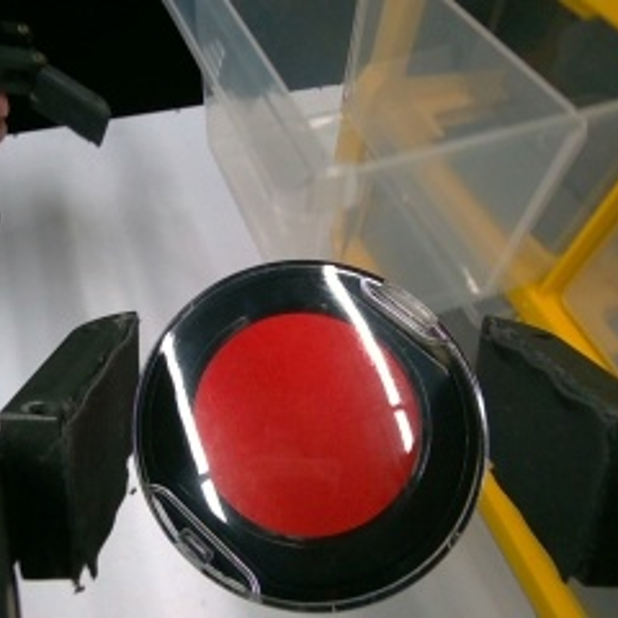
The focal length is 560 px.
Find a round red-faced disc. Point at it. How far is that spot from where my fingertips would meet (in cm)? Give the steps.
Where the fingertips would meet: at (295, 351), depth ≈ 11.2 cm
Round red-faced disc: at (307, 408), depth ≈ 8.3 cm
Forward = object depth - fingertip depth = 8.3 - 11.2 = -2.9 cm
Right of the fingertips ≈ -0.1 cm
Down from the fingertips ≈ 0.6 cm
Total distance = sqrt(forward^2 + right^2 + down^2) = sqrt((-2.9)^2 + (-0.1)^2 + 0.6^2) = 3.0 cm
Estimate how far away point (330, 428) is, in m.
0.081
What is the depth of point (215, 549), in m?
0.076
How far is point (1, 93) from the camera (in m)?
0.279
